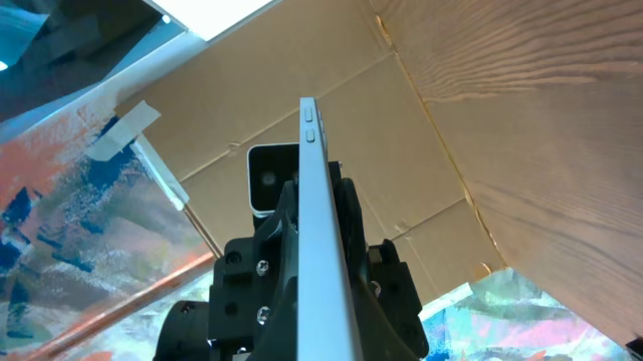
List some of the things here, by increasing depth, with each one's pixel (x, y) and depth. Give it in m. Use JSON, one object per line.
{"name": "brown cardboard sheet", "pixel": [255, 75], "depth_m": 0.720}
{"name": "brown cardboard sheet", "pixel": [383, 138], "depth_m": 0.752}
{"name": "colorful abstract painting", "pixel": [80, 236], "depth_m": 0.791}
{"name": "brown cardboard sheet", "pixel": [451, 246], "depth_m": 0.810}
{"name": "colorful abstract painting", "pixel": [503, 316], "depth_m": 0.850}
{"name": "colorful abstract painting", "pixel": [135, 338], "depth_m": 0.854}

